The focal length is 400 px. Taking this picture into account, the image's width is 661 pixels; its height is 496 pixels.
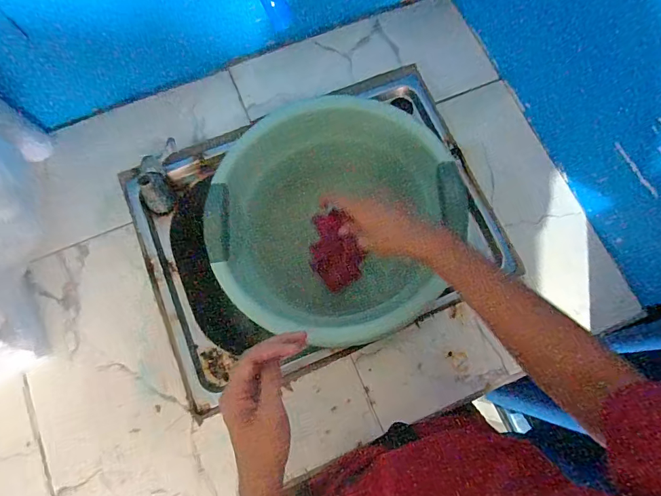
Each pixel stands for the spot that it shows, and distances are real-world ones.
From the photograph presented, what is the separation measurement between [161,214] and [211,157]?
116 millimetres

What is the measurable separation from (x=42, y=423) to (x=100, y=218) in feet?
0.930

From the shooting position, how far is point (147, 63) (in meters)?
0.657

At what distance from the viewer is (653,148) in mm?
460

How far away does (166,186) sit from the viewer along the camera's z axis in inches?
23.90

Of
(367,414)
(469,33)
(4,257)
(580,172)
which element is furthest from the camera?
(469,33)

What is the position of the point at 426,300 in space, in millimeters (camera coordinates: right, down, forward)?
(133, 72, 552)

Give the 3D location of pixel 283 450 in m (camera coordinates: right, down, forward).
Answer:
(-0.044, 0.188, 0.374)

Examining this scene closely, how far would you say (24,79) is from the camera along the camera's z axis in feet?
1.862

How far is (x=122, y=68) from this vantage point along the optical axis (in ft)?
2.115

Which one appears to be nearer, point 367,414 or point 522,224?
point 367,414

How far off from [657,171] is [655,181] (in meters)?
0.013

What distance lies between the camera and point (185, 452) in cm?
52.5

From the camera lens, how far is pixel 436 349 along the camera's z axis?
21.53 inches

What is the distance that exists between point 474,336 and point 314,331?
0.222 metres

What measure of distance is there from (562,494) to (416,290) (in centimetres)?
33.5

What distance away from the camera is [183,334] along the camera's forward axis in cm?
56.4

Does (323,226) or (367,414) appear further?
(323,226)

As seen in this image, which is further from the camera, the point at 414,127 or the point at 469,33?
the point at 469,33

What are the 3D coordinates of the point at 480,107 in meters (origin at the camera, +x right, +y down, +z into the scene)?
(0.244, -0.229, 0.650)

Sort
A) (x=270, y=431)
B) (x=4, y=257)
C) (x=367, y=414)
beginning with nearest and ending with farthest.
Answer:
1. (x=270, y=431)
2. (x=4, y=257)
3. (x=367, y=414)

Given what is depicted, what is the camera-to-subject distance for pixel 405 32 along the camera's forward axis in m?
0.670

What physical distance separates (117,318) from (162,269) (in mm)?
89
